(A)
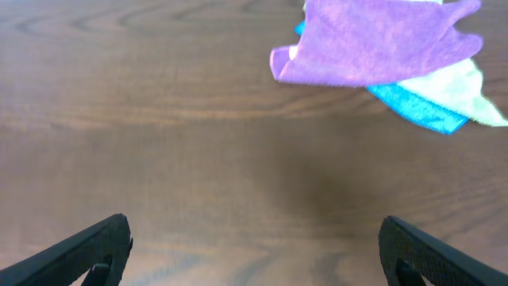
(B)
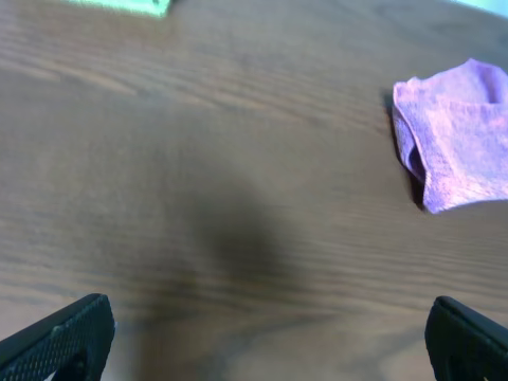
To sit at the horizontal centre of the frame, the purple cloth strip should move left.
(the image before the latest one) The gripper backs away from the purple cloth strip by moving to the left.
